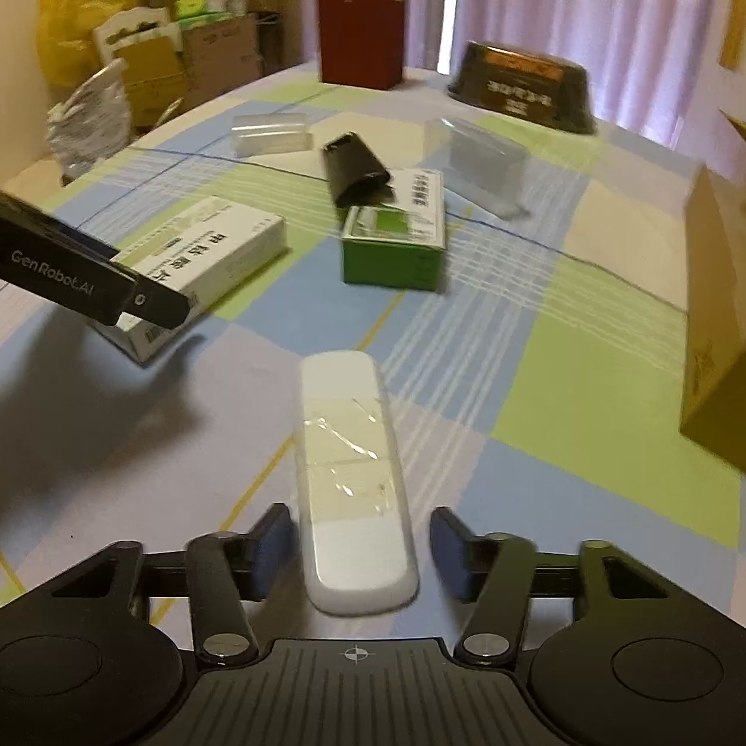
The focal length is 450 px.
**Question:** Check whether the width of the white charger at [358, 555] is under 5.1 cm.
(1) Yes
(2) No
**Answer:** 1

**Question:** How far from the camera would you say the white charger at [358, 555] is?
(1) 10 cm
(2) 14 cm
(3) 22 cm
**Answer:** 2

**Question:** Looking at this photo, is the green-white box at [394, 242] or the dark red box at [361, 33] farther from where the picture was taken?
(1) the green-white box
(2) the dark red box
**Answer:** 2

